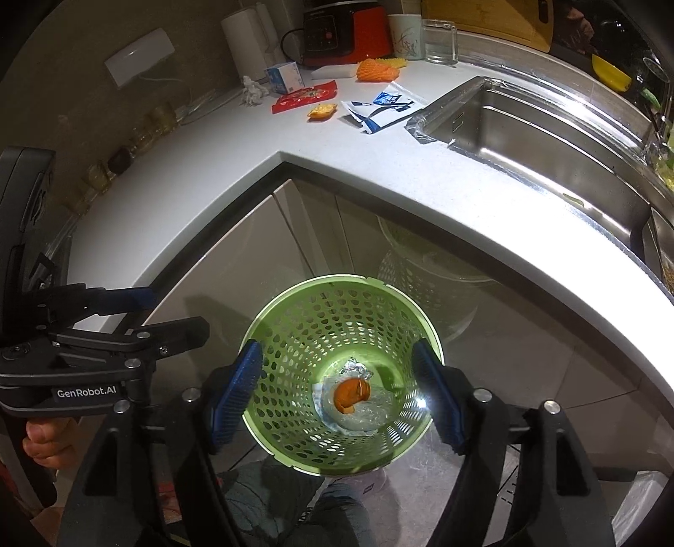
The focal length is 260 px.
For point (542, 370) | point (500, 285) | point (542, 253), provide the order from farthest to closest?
1. point (542, 370)
2. point (500, 285)
3. point (542, 253)

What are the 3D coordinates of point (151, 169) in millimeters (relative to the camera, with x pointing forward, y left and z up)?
(405, 382, 222)

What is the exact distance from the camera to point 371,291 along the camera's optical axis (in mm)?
361

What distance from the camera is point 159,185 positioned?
342mm

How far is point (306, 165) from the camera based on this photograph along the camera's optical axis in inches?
11.09

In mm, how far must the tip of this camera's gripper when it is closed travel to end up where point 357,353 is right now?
466

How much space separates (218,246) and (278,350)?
195 mm

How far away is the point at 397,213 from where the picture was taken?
0.797 ft

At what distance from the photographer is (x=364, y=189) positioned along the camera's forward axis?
0.244 m

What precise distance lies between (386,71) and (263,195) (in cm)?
34.1

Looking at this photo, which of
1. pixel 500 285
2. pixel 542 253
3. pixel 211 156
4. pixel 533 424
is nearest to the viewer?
pixel 533 424

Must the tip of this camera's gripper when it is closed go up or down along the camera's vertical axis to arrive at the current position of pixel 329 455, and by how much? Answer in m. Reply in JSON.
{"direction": "down", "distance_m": 0.215}

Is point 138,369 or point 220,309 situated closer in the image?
point 138,369

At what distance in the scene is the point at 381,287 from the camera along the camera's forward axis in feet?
1.124

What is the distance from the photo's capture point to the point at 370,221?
0.301 m

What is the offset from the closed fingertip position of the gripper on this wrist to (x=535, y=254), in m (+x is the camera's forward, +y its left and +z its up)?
(0.028, -0.153, 0.054)

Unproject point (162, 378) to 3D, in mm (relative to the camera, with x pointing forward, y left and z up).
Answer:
(318, 272, -159)

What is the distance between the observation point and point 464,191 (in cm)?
20.1

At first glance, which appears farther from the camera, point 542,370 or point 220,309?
point 220,309

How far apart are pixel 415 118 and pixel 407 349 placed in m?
0.350

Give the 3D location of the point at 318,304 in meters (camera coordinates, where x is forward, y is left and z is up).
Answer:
(0.405, 0.027, -0.042)

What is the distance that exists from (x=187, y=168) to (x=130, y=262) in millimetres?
183

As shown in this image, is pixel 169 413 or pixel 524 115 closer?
pixel 169 413

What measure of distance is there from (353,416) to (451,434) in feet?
1.546

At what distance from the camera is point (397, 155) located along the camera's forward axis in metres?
0.242

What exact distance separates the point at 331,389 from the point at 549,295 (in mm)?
450

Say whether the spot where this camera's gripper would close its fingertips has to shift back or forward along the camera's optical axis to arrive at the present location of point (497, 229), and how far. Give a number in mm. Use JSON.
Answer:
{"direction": "forward", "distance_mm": 46}
